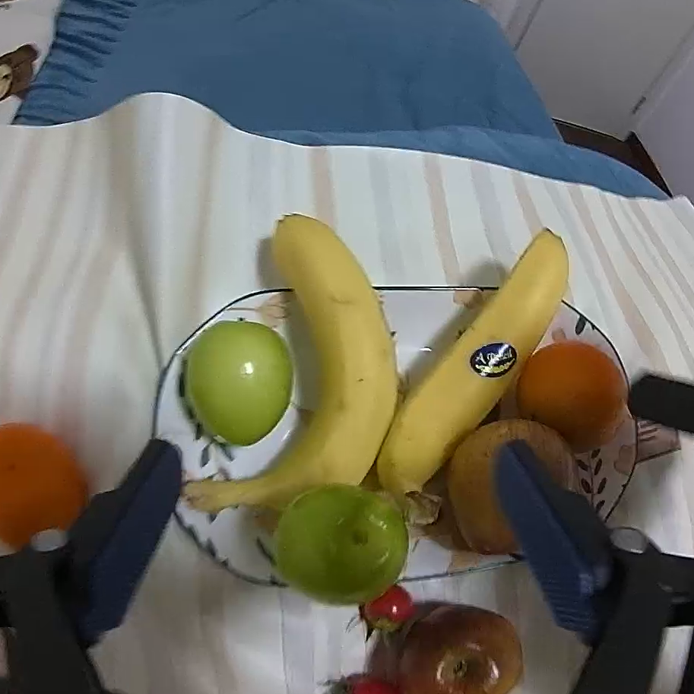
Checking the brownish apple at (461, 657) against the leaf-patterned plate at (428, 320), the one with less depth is the brownish apple.
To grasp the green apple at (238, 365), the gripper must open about 5.1 cm.
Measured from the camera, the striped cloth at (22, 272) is 23.8 cm away.
